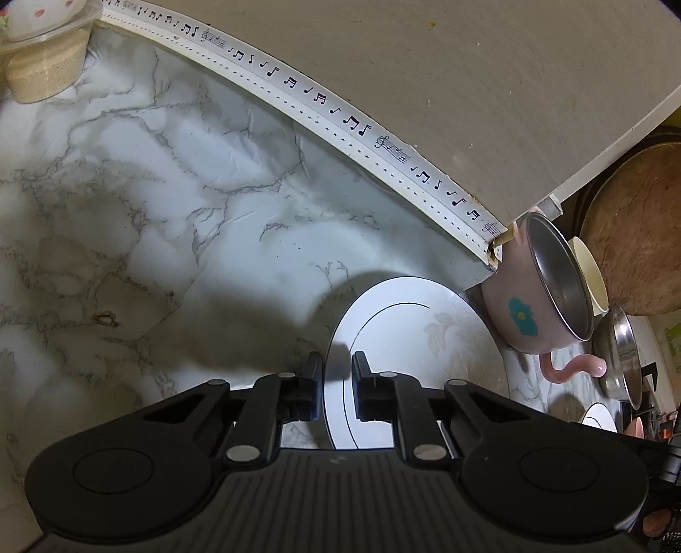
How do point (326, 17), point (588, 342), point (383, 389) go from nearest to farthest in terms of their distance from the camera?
point (383, 389), point (326, 17), point (588, 342)

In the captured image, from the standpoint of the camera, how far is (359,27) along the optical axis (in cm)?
13.6

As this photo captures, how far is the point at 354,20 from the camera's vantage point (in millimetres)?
133

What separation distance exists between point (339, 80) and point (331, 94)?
0.038 feet

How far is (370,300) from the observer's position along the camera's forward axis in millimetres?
191

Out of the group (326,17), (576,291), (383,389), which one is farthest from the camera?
(576,291)

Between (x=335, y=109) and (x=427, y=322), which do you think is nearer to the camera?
(x=335, y=109)

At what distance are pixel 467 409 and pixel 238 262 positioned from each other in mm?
147

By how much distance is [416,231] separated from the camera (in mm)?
210

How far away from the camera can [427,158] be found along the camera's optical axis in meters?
0.184

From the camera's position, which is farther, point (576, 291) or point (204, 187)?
point (576, 291)

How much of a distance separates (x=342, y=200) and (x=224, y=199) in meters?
0.080

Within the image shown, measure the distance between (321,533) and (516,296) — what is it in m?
0.228

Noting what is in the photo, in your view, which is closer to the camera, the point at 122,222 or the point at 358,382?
the point at 358,382

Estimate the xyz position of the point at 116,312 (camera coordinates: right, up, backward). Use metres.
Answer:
(-0.113, -0.016, -0.136)

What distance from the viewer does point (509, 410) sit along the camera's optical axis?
0.075 metres

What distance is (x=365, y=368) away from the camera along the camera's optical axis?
0.408ft

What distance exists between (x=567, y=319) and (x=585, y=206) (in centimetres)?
22.5

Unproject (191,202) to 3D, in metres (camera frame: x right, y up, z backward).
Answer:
(-0.092, 0.051, -0.182)

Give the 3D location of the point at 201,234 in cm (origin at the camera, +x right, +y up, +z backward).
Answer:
(-8.1, 2.9, -17.7)

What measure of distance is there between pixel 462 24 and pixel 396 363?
0.647ft

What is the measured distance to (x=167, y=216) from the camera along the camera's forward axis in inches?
6.74

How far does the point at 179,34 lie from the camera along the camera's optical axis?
164 mm
